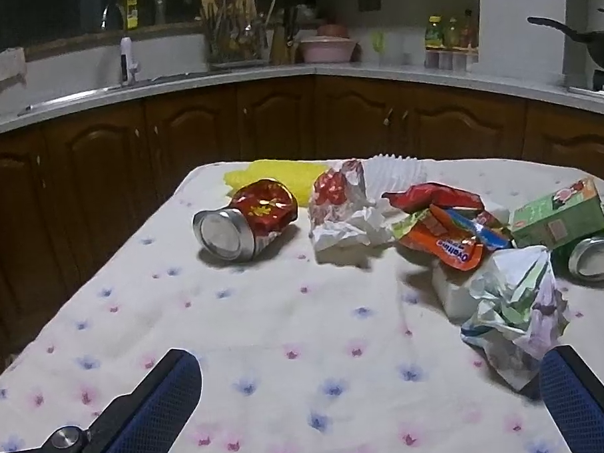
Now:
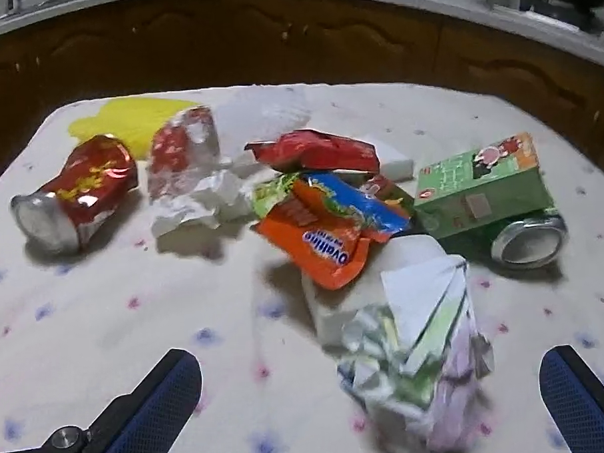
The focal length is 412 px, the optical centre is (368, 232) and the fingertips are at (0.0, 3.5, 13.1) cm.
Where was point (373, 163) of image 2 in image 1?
[480, 205]
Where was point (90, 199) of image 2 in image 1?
[264, 220]
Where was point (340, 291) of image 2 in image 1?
[465, 273]
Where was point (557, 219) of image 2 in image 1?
out of view
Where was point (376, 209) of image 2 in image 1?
[484, 233]
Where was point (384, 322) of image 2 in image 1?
[497, 277]
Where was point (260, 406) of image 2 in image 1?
[405, 351]
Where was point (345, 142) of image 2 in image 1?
[459, 191]
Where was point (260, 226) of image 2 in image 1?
[408, 235]
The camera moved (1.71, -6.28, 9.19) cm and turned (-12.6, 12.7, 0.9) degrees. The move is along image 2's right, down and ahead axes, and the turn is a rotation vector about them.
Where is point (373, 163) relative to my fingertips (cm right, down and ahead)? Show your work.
In image 1: (480, 205)
Lens distortion: small
With the camera's turn undone = (480, 205) rotated by (12.6, -12.7, -0.9) degrees = (387, 112)
Shift in y = 112 - 163 = -51 px
Pixels from centre = 112 - 232 = -120 px
Depth = (focal length * move down - pixels from centre * move ahead) / shift = (412 * (-6.28) - (-120) * 9.19) / (-51) = (-2587.36 - (-1102.8)) / (-51) = -1484.56 / (-51) = 29.1 cm
Right of the camera = (x - centre x) * depth / focal length = (373 - 368) * 29.1 / 412 = 0.4 cm
Down from the camera = (y - centre y) * depth / focal length = (163 - 232) * 29.1 / 412 = -4.9 cm
From the fingertips = (right, down, depth) - fingertips = (0.4, -4.9, 29.1) - (0.0, 3.5, 13.1) = (0.4, -8.4, 16.0) cm
Would closing now pinch that exact spot? no
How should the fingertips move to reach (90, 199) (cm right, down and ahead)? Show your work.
In image 1: (264, 220)
Lens distortion: too large to triangulate
Estimated depth ~ 23.2 cm
Right of the camera ~ -18.8 cm
Down from the camera ~ -2.2 cm
From the fingertips = (right, down, depth) - fingertips = (-18.8, -2.2, 23.2) - (0.0, 3.5, 13.1) = (-18.8, -5.7, 10.1) cm
Would closing now pinch that exact spot? no
